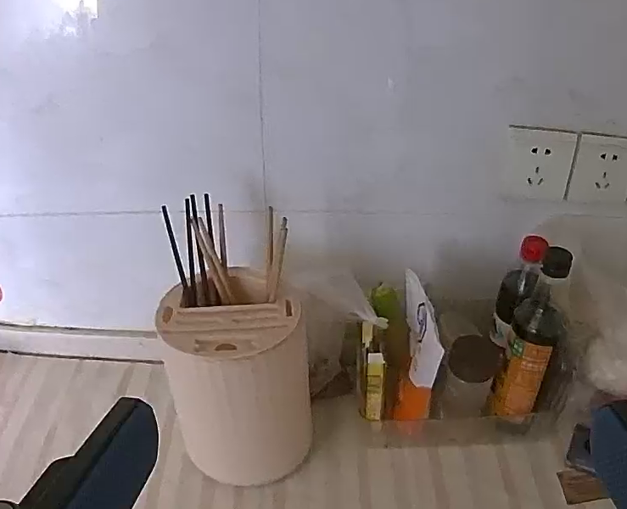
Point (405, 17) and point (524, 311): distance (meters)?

0.314

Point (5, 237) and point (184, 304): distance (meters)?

0.299

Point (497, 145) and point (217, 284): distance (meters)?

0.315

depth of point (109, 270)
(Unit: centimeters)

60.8

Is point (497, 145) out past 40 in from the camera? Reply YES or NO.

NO.

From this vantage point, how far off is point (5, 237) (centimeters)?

58.5

